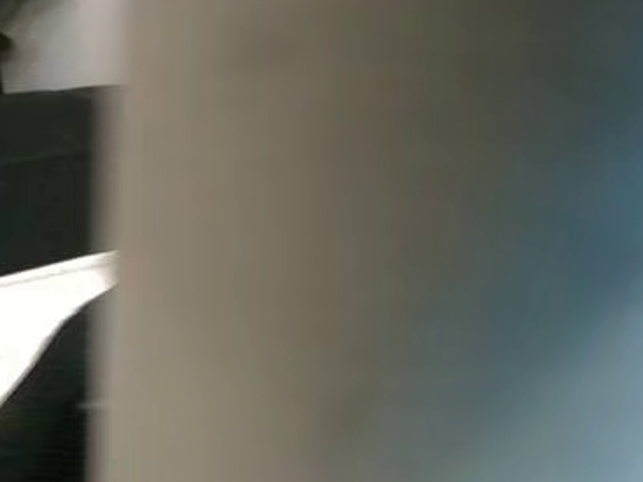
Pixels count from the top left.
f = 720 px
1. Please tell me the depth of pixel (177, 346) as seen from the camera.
approx. 0.059 m
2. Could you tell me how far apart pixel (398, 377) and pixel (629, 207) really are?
approx. 0.021 m
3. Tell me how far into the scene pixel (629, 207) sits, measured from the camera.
approx. 0.050 m
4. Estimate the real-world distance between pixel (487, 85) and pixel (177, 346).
approx. 0.032 m
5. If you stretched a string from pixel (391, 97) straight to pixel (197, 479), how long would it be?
approx. 0.037 m
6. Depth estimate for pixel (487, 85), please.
approx. 0.047 m
